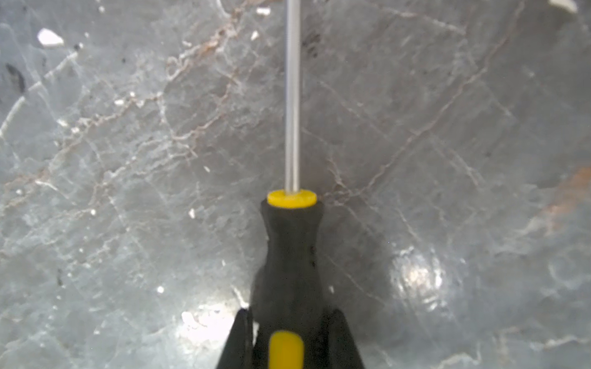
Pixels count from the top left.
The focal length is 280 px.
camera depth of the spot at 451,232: 0.091 m
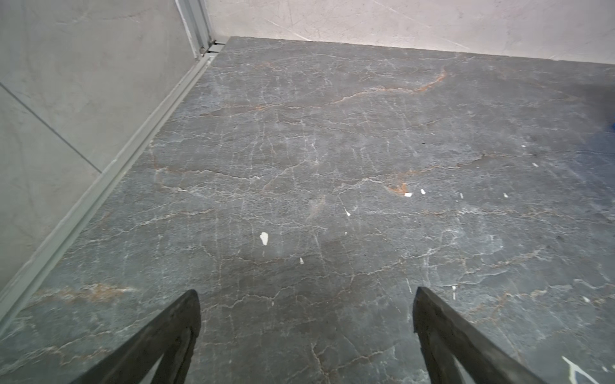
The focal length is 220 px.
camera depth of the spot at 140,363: 0.063 m
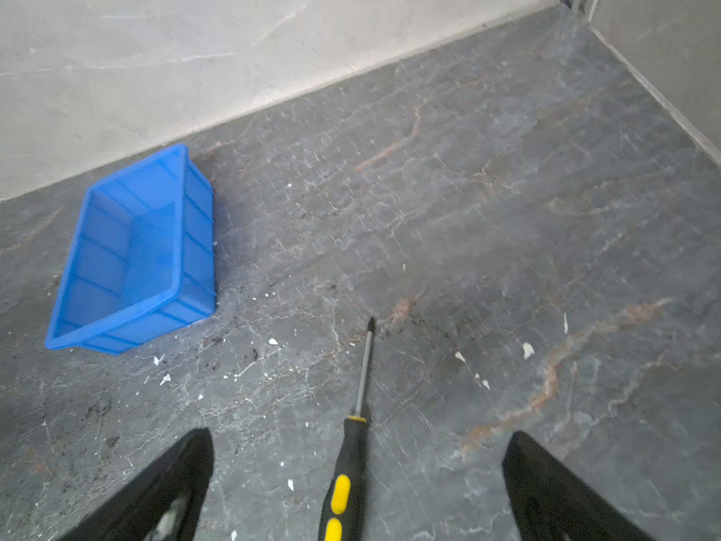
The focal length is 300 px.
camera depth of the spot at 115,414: 0.285 m
